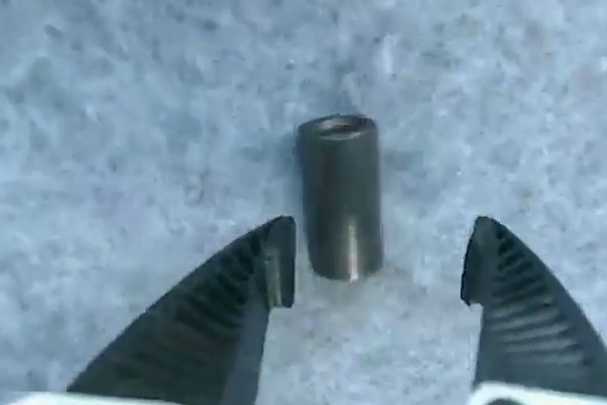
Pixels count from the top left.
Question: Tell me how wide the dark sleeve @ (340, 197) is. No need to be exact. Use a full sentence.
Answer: The dark sleeve @ (340, 197) measures 2 cm across.

